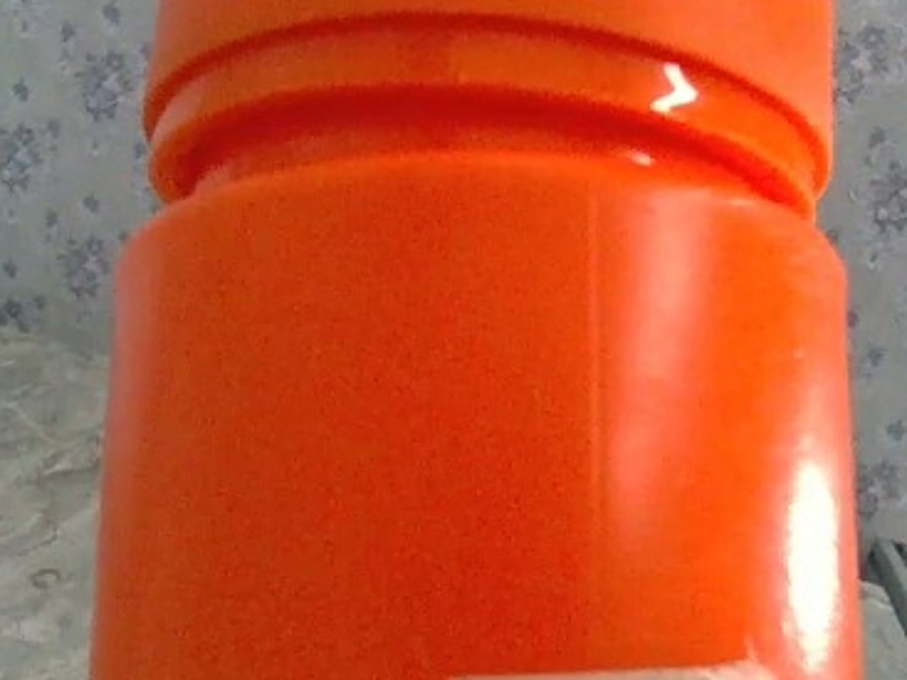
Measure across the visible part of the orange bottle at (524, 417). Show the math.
Physical span ≈ 4.5 cm
Endpoints: (109, 417), (846, 417)
Apparent span = 846 − 109 = 737 px
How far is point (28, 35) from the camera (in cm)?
65.0
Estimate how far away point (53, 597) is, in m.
0.418
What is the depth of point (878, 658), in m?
0.535
